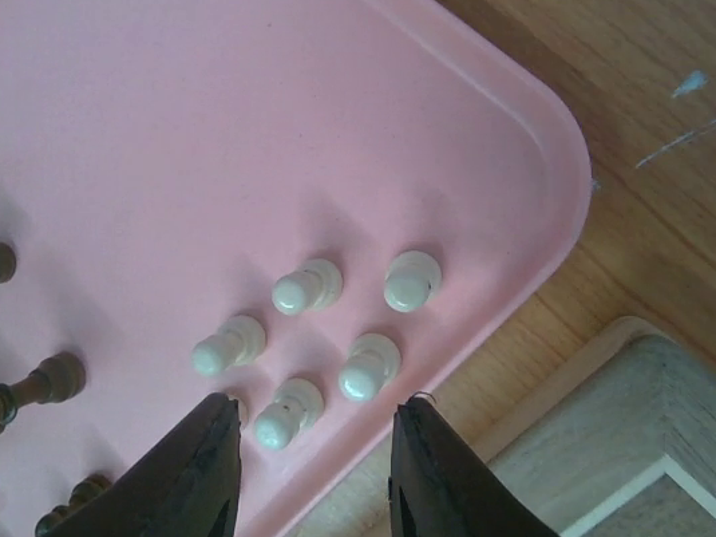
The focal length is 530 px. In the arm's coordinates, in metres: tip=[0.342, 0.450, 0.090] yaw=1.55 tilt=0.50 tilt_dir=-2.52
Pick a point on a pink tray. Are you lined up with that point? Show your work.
Pink tray: pixel (188, 106)
Where the gripper would land: (379, 355)
Offset right in the image ~ -0.070 m
Offset up in the image ~ 0.074 m
Image right, in the arm's axes = (cos(yaw), sin(yaw)) = (cos(1.55), sin(1.55)) = (0.021, 1.000)
Image up, in the arm's axes = (-sin(yaw), cos(yaw)) = (-1.000, 0.021)
Move = offset right * image right + offset up * image up = -0.070 * (0.021, 1.000) + 0.074 * (-1.000, 0.021) = (-0.075, -0.068) m
Goal = tip + move = (0.342, 0.450) + (-0.075, -0.068) = (0.267, 0.382) m
Distance to move = sqrt((-0.075)**2 + (-0.068)**2) = 0.101 m
Lined up (within 0.02 m)? 0.101 >= 0.02, so no
